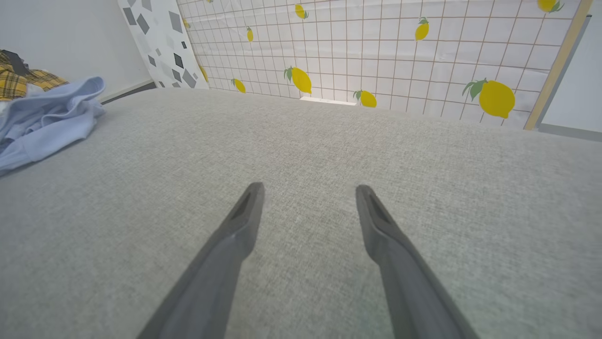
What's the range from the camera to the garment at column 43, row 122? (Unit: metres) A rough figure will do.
0.25 meters
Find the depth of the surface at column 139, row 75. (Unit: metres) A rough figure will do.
1.74 meters
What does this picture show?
Two dark gripper fingers reach over a mostly bare grey surface, with crumpled fabric at the left and a white grid panel printed with fruit behind.
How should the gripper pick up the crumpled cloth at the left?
Pinch a raised fold and lift gently
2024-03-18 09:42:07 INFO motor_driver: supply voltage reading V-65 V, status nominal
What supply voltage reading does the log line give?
The log line gives a supply voltage reading of V-65 V.
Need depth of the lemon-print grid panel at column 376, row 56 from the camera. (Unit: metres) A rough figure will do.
0.67 meters
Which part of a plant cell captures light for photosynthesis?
The chloroplast captures light for photosynthesis.
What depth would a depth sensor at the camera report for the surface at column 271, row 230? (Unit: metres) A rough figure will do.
0.13 meters
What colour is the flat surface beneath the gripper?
Light grey
